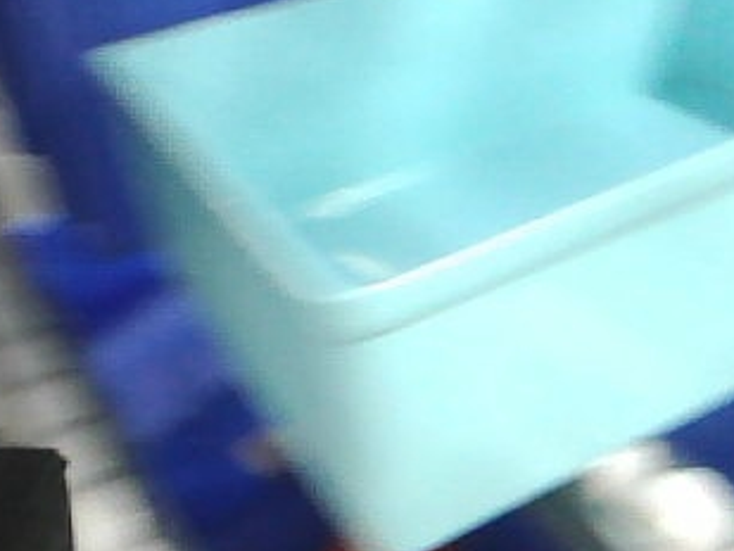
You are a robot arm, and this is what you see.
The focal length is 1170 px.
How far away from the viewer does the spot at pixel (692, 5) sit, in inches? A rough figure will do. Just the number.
23

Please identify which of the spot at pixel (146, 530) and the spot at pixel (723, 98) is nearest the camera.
spot at pixel (146, 530)

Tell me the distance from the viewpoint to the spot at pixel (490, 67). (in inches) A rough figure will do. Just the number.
22

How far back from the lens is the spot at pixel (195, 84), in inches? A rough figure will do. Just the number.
20

